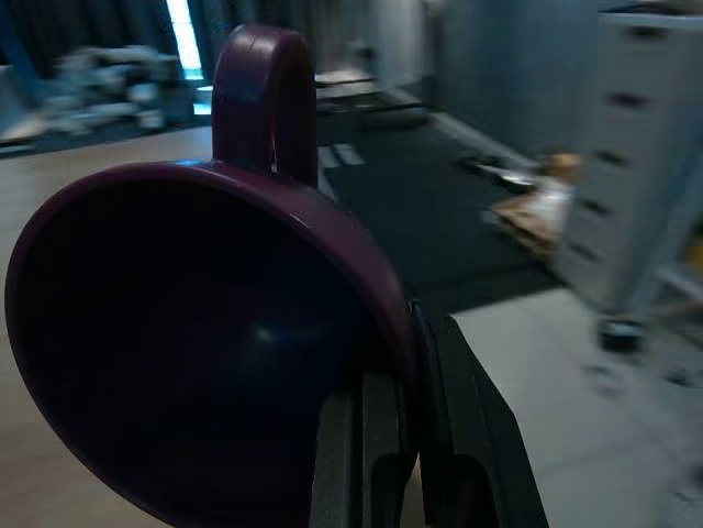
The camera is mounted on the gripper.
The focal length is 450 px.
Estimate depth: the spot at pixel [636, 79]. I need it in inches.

38.4 in

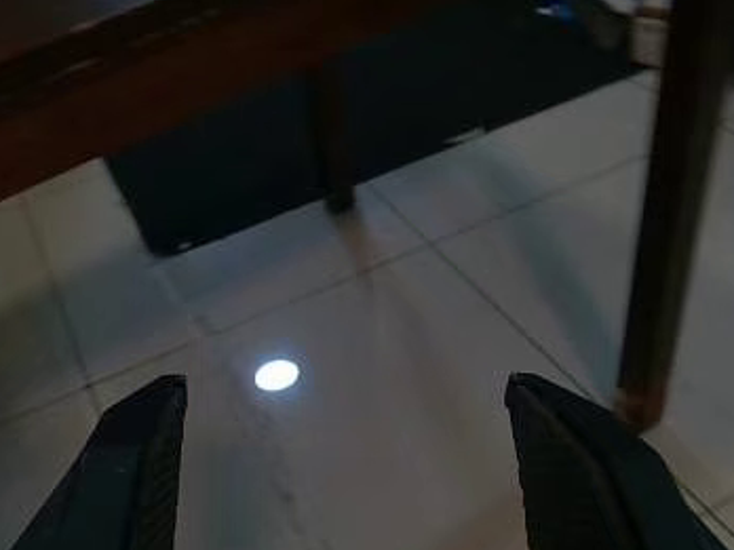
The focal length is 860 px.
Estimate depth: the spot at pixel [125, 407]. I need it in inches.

3.9 in

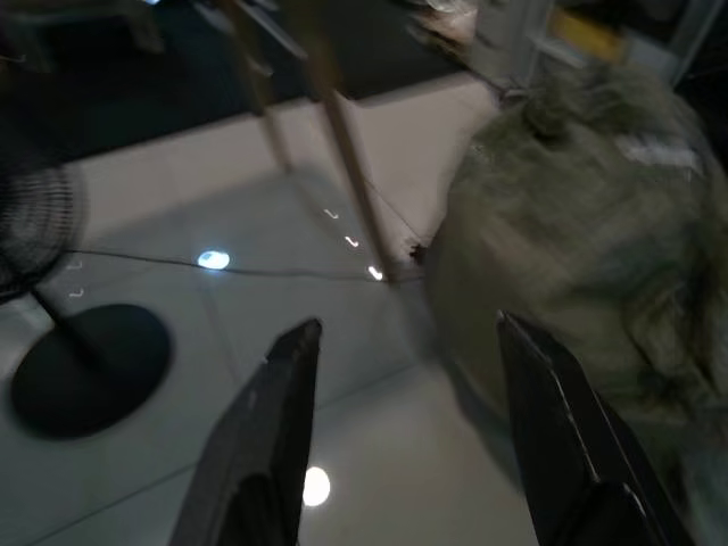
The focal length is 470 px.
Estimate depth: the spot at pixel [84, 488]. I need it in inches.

32.5 in

